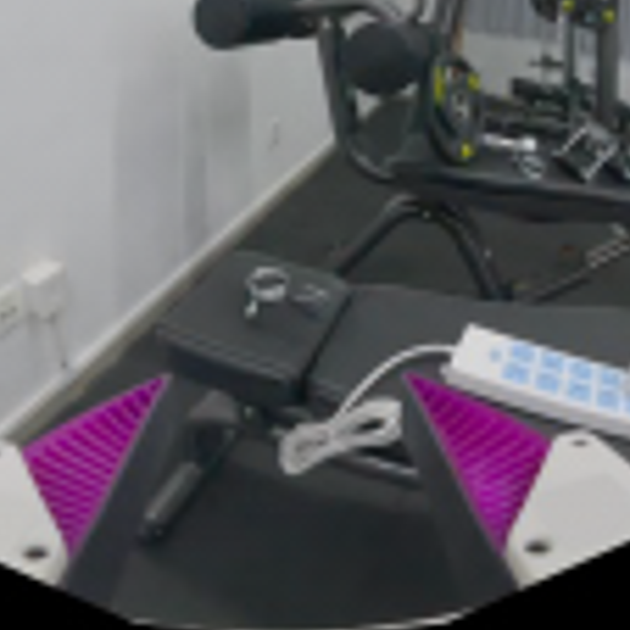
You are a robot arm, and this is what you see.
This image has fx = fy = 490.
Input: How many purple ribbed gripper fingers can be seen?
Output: Two
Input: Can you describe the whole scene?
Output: A black padded bench stands on a dark floor beside a pale wall, with a white power strip and its bundled cable on the right and a small shiny object on the left. Behind it is what looks like gym equipment, including a round black disc with yellow marks. Two purple ribbed gripper fingers reach in from the lower left and lower right.
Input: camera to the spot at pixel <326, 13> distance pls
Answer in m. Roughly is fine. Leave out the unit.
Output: 1.0
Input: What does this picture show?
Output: A gripper with two purple ribbed fingers is in front of a black padded bench that holds a white power strip and a small shiny object.
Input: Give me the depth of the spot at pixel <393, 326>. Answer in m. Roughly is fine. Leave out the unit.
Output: 0.7
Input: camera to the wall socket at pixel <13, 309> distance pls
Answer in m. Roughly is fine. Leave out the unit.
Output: 0.9
